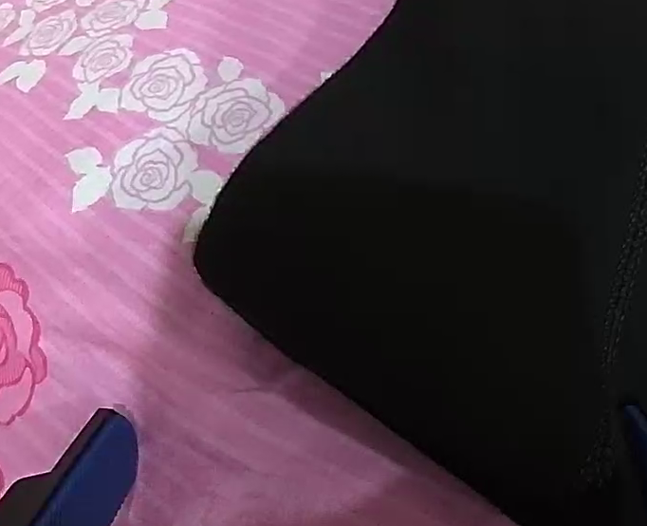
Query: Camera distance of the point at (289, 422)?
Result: Close to 11.6 cm.
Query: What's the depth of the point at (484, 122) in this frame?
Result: Depth: 12.9 cm.
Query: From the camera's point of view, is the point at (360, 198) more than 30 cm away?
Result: no
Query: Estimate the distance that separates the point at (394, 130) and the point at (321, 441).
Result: Somewhere around 6.9 cm.
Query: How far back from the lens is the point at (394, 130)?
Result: 13.1 cm, roughly.
